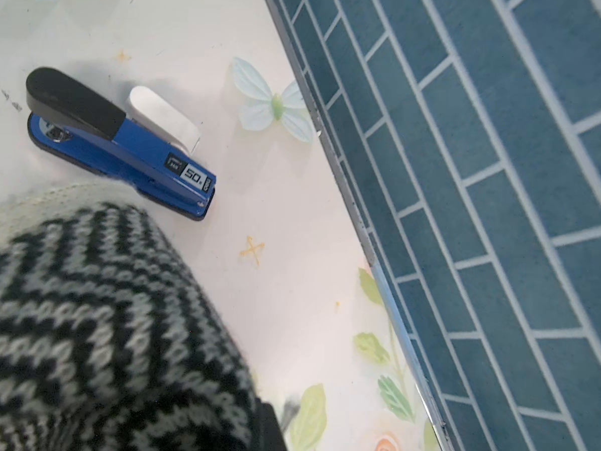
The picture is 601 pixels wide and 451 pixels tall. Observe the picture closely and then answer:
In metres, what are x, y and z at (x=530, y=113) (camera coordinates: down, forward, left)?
(-0.075, 0.275, -0.159)

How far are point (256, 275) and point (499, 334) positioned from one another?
0.717 ft

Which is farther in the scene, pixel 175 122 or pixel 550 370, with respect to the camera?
pixel 550 370

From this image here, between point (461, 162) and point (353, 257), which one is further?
point (353, 257)

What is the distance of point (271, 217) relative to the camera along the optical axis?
0.329 meters

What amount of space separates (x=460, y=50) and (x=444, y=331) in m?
0.249

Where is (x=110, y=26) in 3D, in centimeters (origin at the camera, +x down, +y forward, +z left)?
(-18.1, 30.0, 18.5)

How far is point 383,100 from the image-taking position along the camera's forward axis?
372mm

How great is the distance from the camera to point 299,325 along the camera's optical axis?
12.33 inches

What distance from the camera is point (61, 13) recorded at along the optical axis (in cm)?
27.9

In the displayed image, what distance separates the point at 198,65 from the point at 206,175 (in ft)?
0.460

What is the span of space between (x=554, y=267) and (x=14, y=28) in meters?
0.474

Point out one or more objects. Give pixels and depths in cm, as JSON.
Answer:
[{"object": "blue stapler", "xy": [120, 141], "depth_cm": 22.8}]

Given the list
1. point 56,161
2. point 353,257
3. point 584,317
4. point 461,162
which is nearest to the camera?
point 56,161

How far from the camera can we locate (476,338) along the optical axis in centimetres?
35.6

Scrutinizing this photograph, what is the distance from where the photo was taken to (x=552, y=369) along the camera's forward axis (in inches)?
12.11

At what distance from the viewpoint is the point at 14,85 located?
0.243 m

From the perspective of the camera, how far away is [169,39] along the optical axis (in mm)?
328
